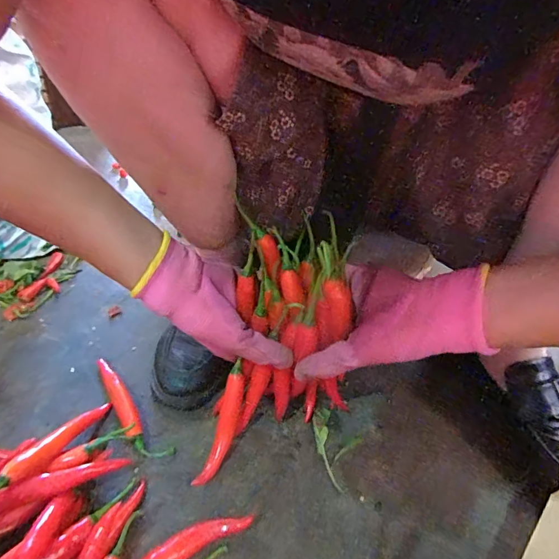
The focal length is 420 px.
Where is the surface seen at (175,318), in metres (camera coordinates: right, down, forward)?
(-0.086, 0.032, 0.342)

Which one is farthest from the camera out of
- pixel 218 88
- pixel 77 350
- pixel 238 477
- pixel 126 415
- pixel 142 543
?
pixel 77 350

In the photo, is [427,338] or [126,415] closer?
[427,338]

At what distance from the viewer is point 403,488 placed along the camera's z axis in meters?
0.38

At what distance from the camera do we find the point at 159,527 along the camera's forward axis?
341mm

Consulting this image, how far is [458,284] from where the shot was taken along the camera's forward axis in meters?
0.31

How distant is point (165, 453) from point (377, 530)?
7.91 inches

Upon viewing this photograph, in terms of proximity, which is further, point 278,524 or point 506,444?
point 506,444

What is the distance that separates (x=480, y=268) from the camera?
1.017ft

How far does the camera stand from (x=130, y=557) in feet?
1.04

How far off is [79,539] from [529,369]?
0.42 m

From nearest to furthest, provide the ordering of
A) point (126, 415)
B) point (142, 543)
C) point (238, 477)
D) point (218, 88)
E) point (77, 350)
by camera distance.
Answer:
point (218, 88)
point (142, 543)
point (238, 477)
point (126, 415)
point (77, 350)

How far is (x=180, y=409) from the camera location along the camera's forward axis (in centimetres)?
42.3

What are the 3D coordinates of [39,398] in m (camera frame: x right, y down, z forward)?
(-0.256, 0.127, 0.436)

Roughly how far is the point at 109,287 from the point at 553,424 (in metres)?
0.54

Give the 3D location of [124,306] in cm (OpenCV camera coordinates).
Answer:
(-20.8, 3.6, 55.3)

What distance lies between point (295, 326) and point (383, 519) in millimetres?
185

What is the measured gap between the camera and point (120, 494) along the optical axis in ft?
1.16

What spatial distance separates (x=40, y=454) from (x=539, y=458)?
1.424ft

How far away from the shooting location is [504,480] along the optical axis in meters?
0.38

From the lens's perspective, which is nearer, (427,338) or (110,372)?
(427,338)

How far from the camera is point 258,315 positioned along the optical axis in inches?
15.07

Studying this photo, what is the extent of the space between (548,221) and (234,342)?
0.842ft
